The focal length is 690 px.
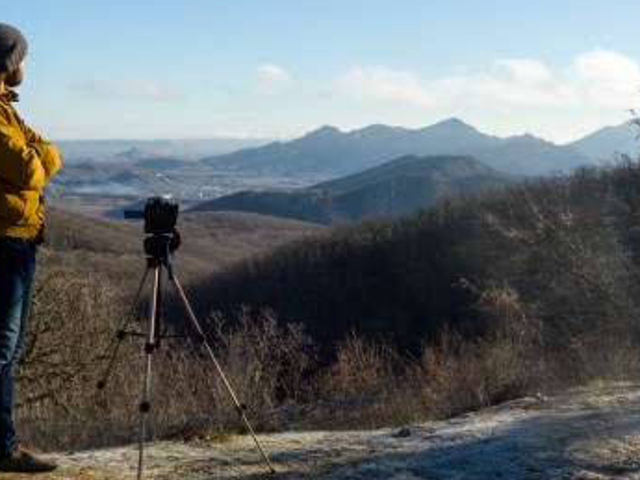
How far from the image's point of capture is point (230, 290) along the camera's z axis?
67532 mm

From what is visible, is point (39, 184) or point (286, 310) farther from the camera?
point (286, 310)

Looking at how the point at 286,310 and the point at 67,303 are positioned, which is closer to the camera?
the point at 67,303

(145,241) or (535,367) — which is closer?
(145,241)

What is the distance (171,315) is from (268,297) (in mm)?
16410

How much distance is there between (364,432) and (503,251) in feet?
168

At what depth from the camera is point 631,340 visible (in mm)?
17898

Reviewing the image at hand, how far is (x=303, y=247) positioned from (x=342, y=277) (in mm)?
6741

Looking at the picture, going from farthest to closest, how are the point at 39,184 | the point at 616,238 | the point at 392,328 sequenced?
the point at 392,328 → the point at 616,238 → the point at 39,184

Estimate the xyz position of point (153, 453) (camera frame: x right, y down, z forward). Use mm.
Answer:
(-1081, 1383, 4371)

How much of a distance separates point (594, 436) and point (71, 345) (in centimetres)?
1428

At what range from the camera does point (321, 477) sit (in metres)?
3.84

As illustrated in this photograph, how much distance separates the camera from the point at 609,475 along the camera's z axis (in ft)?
12.5

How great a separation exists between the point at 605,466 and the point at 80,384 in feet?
46.7

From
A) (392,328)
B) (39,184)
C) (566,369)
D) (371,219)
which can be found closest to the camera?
(39,184)

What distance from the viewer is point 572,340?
20.2 meters

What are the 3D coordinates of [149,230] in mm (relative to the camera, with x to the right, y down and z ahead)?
(-919, -48, 3693)

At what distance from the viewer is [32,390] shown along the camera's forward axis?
50.5 feet

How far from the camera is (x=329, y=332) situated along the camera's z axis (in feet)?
209

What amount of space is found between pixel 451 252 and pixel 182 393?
53.4 metres

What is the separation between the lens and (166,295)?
2180 inches

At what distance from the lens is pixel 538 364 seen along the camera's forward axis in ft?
39.8

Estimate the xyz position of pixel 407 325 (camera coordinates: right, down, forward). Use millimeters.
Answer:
(7719, 7672, 62243)
